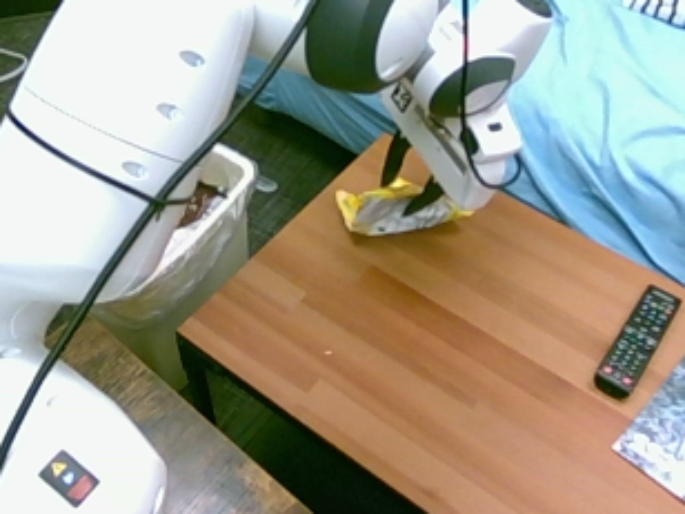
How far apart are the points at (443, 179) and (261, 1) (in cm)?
58.5
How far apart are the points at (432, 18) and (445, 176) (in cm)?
55.3
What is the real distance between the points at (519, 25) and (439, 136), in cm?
19.7
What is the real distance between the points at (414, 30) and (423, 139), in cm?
57.8
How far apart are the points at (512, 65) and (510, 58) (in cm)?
0.7
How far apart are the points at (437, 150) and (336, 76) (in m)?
0.564
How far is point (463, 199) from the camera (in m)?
1.018
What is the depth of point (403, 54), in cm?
49.4
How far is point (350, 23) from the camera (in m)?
0.475
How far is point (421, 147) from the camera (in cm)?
106.7
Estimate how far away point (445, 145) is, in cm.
103.3
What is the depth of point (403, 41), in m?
0.488
